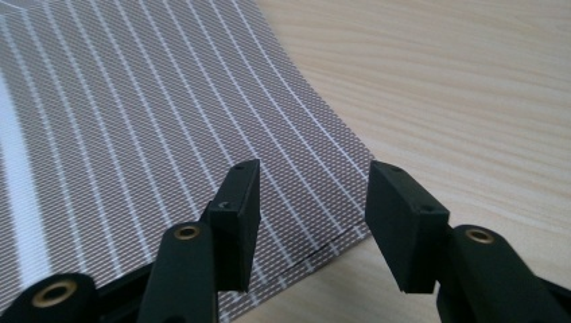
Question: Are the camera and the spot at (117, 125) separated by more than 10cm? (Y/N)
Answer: Y

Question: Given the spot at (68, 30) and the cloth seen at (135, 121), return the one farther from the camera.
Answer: The spot at (68, 30)

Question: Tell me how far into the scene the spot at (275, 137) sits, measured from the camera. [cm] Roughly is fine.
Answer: 16cm

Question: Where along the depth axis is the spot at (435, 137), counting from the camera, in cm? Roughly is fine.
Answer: 16cm

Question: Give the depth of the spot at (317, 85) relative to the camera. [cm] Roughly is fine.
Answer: 18cm

